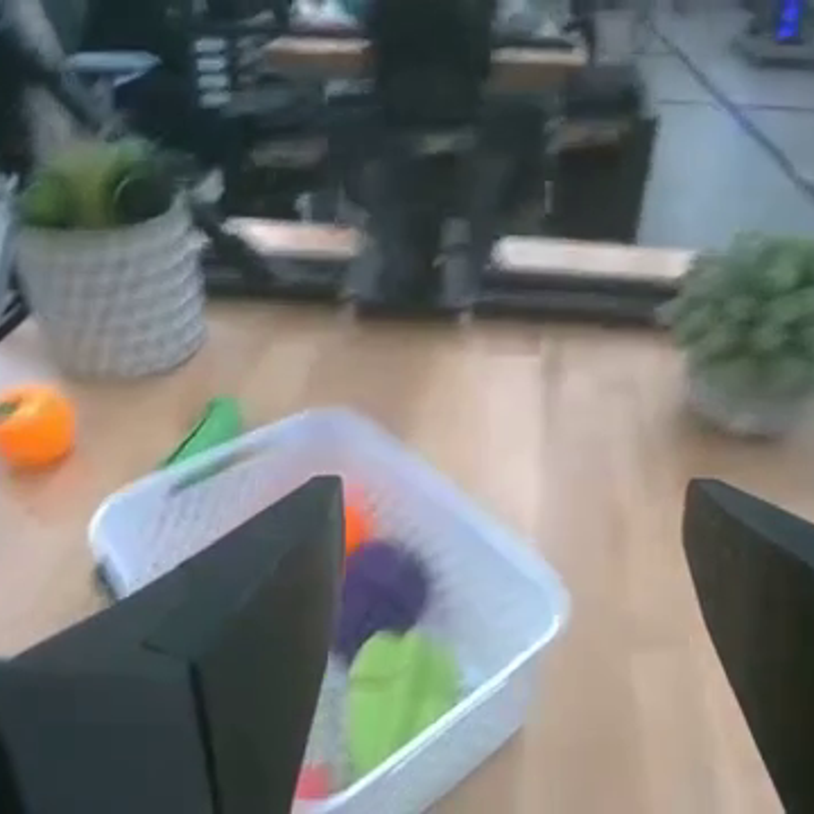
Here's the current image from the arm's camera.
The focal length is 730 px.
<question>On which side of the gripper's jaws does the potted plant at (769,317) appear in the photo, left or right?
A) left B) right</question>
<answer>B</answer>
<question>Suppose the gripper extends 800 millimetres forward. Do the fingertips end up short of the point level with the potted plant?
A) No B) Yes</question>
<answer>A</answer>
